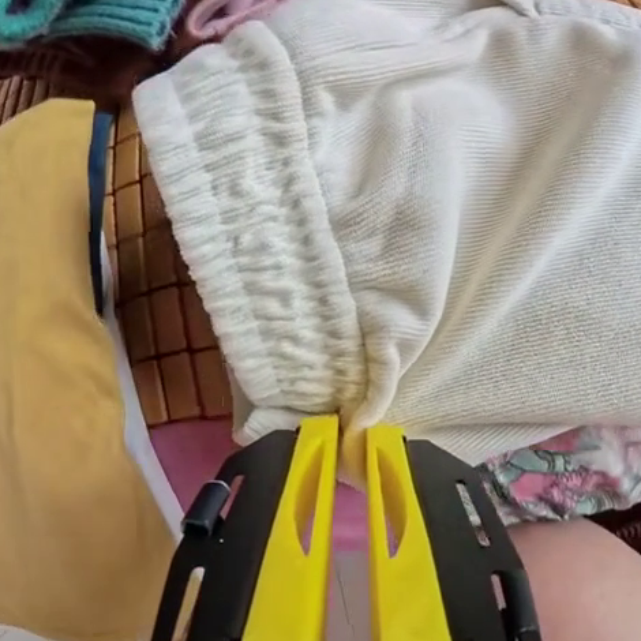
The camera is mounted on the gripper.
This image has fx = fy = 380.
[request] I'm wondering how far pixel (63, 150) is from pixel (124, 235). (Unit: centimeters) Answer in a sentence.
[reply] Going straight from pixel (124, 235) to pixel (63, 150) covers 7.5 cm.
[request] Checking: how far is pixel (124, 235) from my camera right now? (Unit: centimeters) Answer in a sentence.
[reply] In this image, the depth of pixel (124, 235) is roughly 21.3 cm.
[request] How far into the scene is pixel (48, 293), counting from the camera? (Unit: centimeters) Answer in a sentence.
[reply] From the lens, pixel (48, 293) is about 13.7 cm away.
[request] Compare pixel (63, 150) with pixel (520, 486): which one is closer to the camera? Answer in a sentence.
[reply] The nearer to the camera, of pixel (63, 150) and pixel (520, 486), is pixel (63, 150).
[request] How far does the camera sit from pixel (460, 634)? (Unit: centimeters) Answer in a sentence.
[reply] The distance from the camera to pixel (460, 634) is 4.9 cm.
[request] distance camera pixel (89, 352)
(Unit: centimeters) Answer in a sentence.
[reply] The scene depth at pixel (89, 352) is 14.8 cm.
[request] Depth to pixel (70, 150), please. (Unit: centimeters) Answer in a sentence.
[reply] Relative to the camera, pixel (70, 150) sits at a depth of 14.5 cm.
